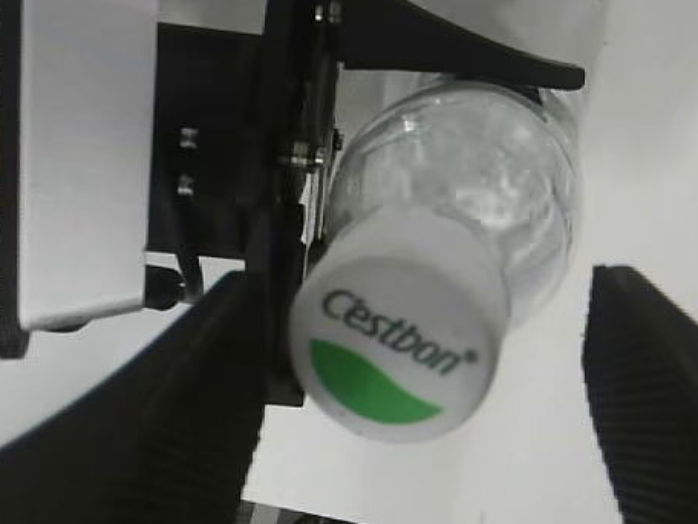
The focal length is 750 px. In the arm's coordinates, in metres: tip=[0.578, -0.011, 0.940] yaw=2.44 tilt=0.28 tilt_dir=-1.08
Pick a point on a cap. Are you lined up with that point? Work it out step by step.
Cap: pixel (398, 320)
Where the gripper would land: (428, 323)
Gap right in the picture ≈ -0.001 m
Gap up in the picture ≈ 0.008 m
Picture right, in the arm's axes = (cos(yaw), sin(yaw)) = (cos(2.44), sin(2.44)) = (-0.764, 0.645)
Picture up, in the arm's axes = (-sin(yaw), cos(yaw)) = (-0.645, -0.764)
Move = gap right * picture right + gap up * picture up = -0.001 * (-0.764, 0.645) + 0.008 * (-0.645, -0.764) = (-0.004, -0.007) m
New position = tip + move = (0.578, -0.011) + (-0.004, -0.007) = (0.574, -0.018) m
Distance to move = sqrt((-0.004)^2 + (-0.007)^2) = 0.008 m
Lined up (within 0.02 m)? 0.008 < 0.02, so yes
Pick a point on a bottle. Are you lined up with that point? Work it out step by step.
Bottle: pixel (417, 354)
Where the gripper would land: (428, 323)
Gap right in the picture ≈ 0.002 m
Gap up in the picture ≈ 0.003 m
Picture right, in the arm's axes = (cos(yaw), sin(yaw)) = (cos(2.44), sin(2.44)) = (-0.764, 0.645)
Picture up, in the arm's axes = (-sin(yaw), cos(yaw)) = (-0.645, -0.764)
Move = gap right * picture right + gap up * picture up = 0.002 * (-0.764, 0.645) + 0.003 * (-0.645, -0.764) = (-0.003, -0.001) m
New position = tip + move = (0.578, -0.011) + (-0.003, -0.001) = (0.575, -0.012) m
Distance to move = sqrt((-0.003)^2 + (-0.001)^2) = 0.003 m
Lined up (within 0.02 m)? 0.003 < 0.02, so yes
